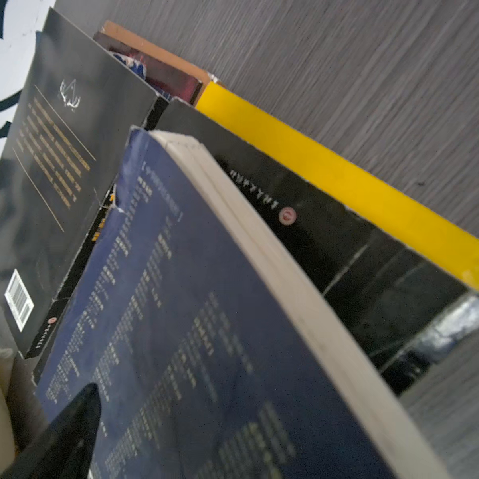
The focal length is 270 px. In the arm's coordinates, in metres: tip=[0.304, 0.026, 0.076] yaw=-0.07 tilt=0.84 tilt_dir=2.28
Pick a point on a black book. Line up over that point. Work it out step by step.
Black book: pixel (82, 103)
Going straight down, the gripper lands at: (279, 351)
Error right in the picture ≈ -0.102 m
Error up in the picture ≈ 0.141 m
Picture right, in the arm's axes = (cos(yaw), sin(yaw)) = (cos(-0.07), sin(-0.07)) = (0.998, -0.070)
Picture up, in the arm's axes = (-sin(yaw), cos(yaw)) = (0.070, 0.998)
Move = error right * picture right + error up * picture up = -0.102 * (0.998, -0.070) + 0.141 * (0.070, 0.998) = (-0.092, 0.148) m
New position = tip + move = (0.304, 0.026) + (-0.092, 0.148) = (0.212, 0.174) m
Length of the move = sqrt((-0.092)^2 + 0.148^2) = 0.174 m
Lined up before moving (within 0.02 m)? 0.174 >= 0.02, so no
